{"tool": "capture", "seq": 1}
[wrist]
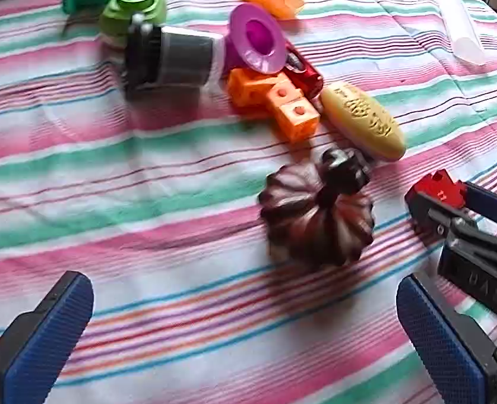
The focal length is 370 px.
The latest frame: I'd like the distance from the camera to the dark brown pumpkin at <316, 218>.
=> About 0.175 meters
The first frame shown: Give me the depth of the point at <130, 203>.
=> About 0.199 meters
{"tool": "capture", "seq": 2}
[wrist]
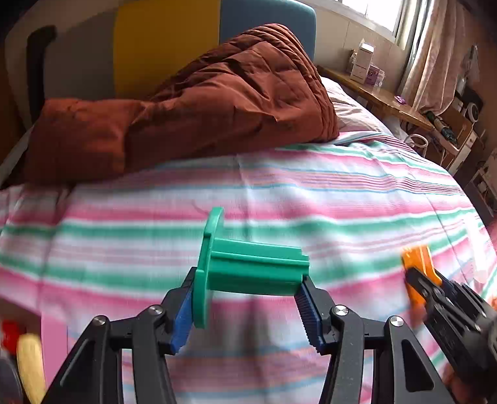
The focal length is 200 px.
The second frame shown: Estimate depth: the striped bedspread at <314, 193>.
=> About 0.210 meters
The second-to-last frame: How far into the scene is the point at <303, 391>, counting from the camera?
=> About 0.163 meters
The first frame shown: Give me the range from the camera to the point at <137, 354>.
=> About 0.158 meters
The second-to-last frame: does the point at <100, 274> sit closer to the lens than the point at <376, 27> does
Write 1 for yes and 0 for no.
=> 1
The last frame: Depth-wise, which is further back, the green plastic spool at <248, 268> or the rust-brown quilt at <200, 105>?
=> The rust-brown quilt
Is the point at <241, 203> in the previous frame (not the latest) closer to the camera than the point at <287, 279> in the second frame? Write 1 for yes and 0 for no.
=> 0
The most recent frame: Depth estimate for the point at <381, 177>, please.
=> About 0.255 meters
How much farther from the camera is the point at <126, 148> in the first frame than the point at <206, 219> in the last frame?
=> 0.044 meters
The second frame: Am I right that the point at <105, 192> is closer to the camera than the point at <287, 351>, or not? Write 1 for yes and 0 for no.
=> 0
